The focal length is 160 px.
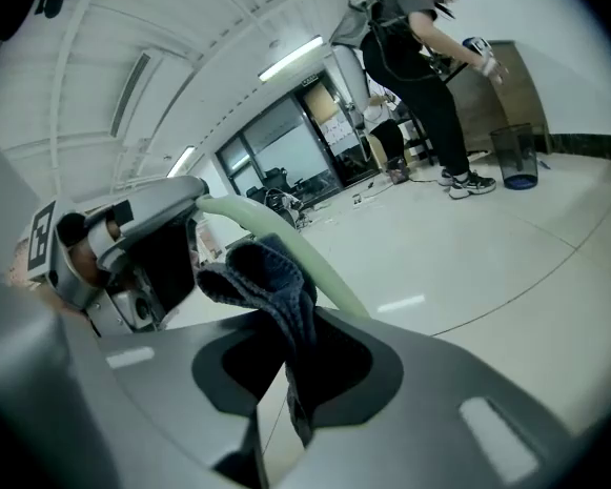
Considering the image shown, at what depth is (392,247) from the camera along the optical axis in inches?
23.35

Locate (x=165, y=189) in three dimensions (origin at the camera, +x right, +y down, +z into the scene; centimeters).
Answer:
(-10.7, -4.0, 9.3)

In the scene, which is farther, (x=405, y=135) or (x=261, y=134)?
(x=261, y=134)

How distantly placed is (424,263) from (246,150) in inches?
166.21

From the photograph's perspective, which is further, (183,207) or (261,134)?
(261,134)

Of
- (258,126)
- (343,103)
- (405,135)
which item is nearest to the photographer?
(405,135)

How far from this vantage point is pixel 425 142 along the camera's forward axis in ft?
4.260

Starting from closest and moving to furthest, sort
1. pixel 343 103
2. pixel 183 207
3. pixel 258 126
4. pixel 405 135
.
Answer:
pixel 183 207, pixel 405 135, pixel 343 103, pixel 258 126

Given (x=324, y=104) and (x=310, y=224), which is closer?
(x=310, y=224)

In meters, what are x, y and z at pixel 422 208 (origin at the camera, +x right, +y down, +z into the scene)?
(0.623, -0.181, 0.722)

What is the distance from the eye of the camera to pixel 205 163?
11.438 feet

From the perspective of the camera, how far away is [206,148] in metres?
3.318

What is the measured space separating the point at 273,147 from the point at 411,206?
3428 millimetres

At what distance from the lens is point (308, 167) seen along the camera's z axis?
10.637 feet

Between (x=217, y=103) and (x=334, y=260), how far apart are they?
366.3cm

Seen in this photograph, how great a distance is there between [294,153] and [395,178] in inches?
98.12

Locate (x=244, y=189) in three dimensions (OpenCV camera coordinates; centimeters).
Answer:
(-161.2, -142.8, 387.1)

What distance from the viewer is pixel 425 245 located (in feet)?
1.608

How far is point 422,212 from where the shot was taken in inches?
27.16

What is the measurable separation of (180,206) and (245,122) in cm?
439.9

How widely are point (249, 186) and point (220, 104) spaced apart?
2026 millimetres

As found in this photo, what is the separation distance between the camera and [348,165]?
2.999 metres

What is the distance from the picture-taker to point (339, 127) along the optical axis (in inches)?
106.08
